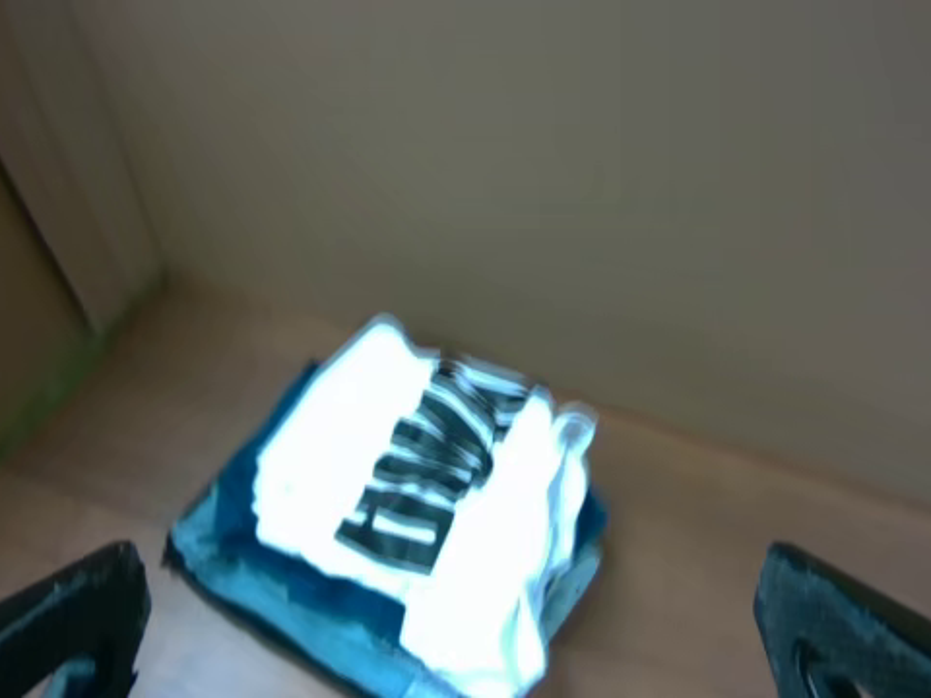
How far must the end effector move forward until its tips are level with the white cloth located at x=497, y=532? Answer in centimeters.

24.9 centimeters ahead.

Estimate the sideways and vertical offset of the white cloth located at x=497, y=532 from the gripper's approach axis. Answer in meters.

It's 0.027 meters to the right and 0.218 meters down.

